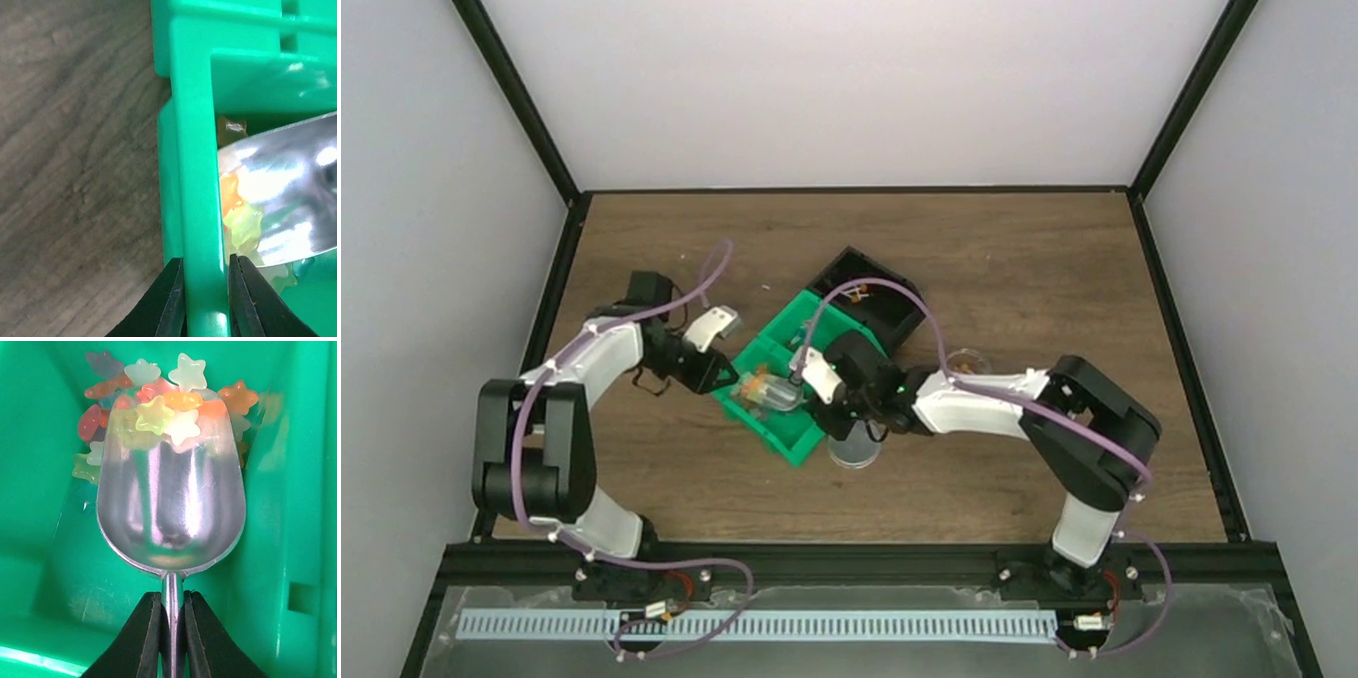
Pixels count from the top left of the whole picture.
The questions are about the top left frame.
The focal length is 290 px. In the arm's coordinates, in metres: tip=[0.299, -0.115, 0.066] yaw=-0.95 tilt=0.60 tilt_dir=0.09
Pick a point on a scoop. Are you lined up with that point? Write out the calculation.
Scoop: at (325, 188)
Spot straight below the gripper: (210, 274)
Error right in the image ~ 0.068 m
Error up in the image ~ 0.028 m
Image right, in the arm's axes = (cos(yaw), sin(yaw)) = (cos(-0.95), sin(-0.95)) = (0.582, -0.813)
Image up, in the arm's axes = (-sin(yaw), cos(yaw)) = (0.813, 0.582)
Move = error right * image right + error up * image up = 0.068 * (0.582, -0.813) + 0.028 * (0.813, 0.582) = (0.062, -0.039) m
New position = tip + move = (0.299, -0.115) + (0.062, -0.039) = (0.361, -0.154) m
Distance to move = sqrt(0.062**2 + (-0.039)**2) = 0.073 m
Lined up (within 0.02 m)? 0.073 >= 0.02, so no
